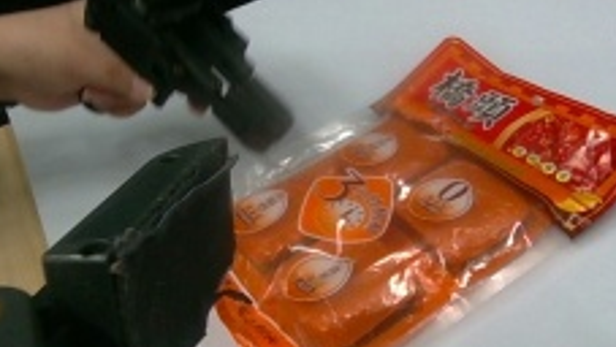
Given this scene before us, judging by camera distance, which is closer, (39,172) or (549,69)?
(549,69)

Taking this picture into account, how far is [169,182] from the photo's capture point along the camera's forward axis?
8.4 centimetres

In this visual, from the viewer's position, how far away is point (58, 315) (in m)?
0.071

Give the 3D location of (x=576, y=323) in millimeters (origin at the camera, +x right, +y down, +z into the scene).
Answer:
(126, 71, 264)

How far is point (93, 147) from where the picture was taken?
0.489 meters

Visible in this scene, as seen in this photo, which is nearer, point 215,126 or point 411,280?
point 411,280

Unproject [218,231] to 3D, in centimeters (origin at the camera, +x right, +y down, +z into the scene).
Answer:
(-1.3, 0.9, 9.3)

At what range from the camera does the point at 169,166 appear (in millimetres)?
90

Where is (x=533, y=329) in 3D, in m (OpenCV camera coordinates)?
(0.106, 0.074, 0.269)

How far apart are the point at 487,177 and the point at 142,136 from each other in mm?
280

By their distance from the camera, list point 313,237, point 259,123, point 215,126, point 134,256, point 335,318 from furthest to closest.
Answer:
point 215,126
point 259,123
point 313,237
point 335,318
point 134,256

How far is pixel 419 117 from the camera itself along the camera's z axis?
39.5 cm

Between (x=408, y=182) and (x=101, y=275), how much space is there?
282 millimetres

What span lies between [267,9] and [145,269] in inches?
23.16

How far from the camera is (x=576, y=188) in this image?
1.024 feet

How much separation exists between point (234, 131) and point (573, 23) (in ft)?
1.008

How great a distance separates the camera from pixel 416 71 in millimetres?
440

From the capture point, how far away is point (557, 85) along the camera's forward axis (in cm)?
41.0

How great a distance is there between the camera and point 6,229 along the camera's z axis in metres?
0.454

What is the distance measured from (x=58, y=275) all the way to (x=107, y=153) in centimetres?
42.9

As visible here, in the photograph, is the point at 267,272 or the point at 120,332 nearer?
the point at 120,332

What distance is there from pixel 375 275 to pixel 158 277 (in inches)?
8.97

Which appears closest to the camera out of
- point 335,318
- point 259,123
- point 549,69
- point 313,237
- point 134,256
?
point 134,256
